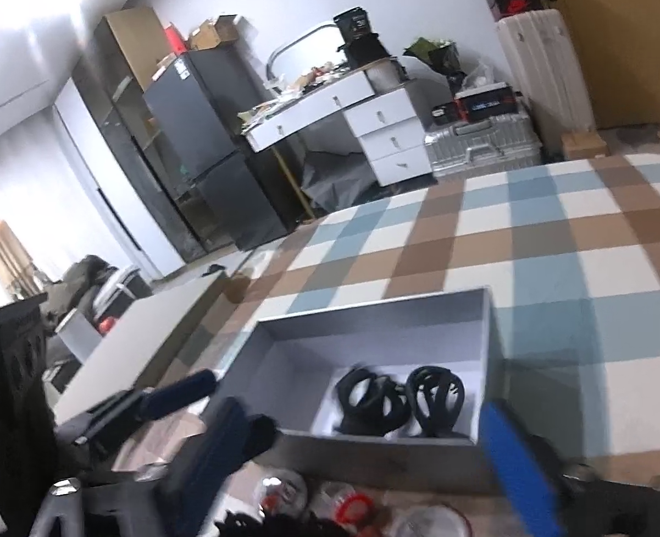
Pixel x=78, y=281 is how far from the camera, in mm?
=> 1577 millimetres
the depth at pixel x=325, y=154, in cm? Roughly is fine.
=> 216 centimetres
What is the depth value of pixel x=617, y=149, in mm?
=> 1151 millimetres
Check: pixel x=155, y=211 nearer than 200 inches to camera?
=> yes
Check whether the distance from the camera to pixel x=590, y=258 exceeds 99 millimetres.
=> yes
